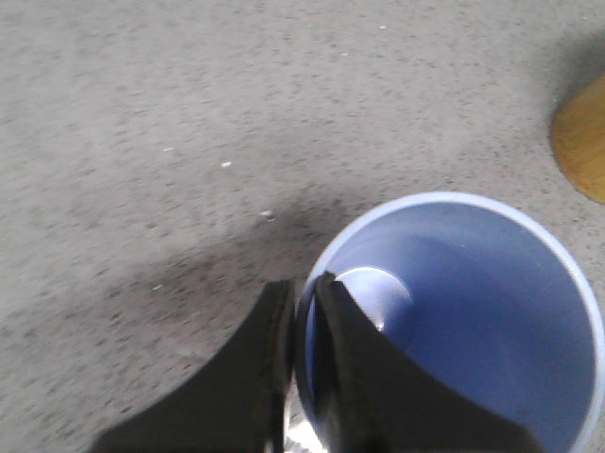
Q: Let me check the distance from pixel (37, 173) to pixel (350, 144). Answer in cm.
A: Straight line: 17.0 cm.
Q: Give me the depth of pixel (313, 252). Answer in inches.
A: Roughly 10.0 in.
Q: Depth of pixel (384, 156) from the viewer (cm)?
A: Estimated at 27.8 cm.
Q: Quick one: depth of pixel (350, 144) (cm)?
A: Depth: 27.6 cm.
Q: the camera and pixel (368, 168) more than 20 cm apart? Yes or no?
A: Yes.
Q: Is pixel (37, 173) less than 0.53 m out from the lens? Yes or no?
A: Yes.
